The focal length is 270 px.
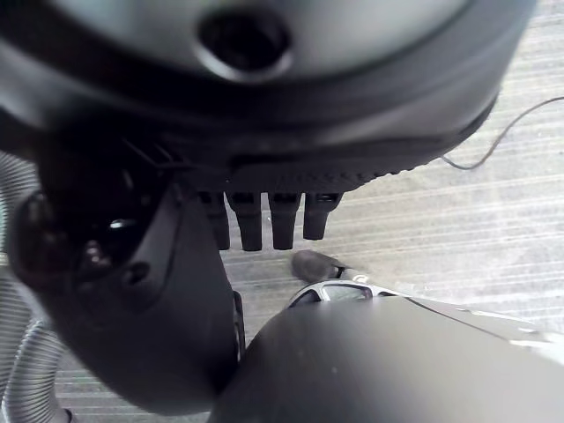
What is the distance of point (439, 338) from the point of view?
8.8 cm

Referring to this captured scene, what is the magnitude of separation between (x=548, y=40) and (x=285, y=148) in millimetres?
728

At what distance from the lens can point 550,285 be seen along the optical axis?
48.2 centimetres

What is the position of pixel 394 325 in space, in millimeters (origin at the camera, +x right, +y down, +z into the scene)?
(41, 38, 95)

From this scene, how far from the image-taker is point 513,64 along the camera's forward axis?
491 mm

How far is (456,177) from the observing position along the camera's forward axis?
509 mm

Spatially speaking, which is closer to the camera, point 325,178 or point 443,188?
point 325,178

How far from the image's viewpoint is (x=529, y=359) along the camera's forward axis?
0.08 meters

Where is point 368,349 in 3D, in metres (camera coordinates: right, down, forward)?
(0.026, 0.038, 0.077)

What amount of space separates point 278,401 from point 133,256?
0.05m

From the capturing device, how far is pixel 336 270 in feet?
1.64

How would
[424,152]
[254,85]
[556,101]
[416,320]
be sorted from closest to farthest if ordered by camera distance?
1. [254,85]
2. [424,152]
3. [416,320]
4. [556,101]

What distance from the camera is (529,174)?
19.37 inches

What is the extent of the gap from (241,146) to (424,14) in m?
0.04

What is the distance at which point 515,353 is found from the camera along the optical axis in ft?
0.29

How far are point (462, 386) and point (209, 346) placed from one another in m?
0.06

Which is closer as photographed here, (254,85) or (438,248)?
(254,85)

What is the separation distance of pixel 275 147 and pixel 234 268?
1.676 ft

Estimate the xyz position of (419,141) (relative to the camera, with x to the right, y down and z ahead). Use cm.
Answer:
(3.7, -2.1, 7.1)

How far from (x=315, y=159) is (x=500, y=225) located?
0.59 metres

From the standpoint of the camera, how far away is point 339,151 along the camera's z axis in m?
0.07

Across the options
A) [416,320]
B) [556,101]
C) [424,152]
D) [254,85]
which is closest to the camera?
[254,85]

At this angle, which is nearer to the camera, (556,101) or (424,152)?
(424,152)
